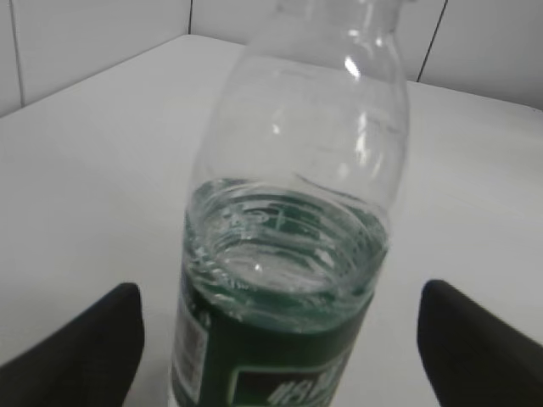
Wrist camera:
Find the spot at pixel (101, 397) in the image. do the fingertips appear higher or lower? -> Higher.
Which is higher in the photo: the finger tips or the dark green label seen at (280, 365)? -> The finger tips.
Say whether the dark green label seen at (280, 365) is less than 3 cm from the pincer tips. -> Yes.
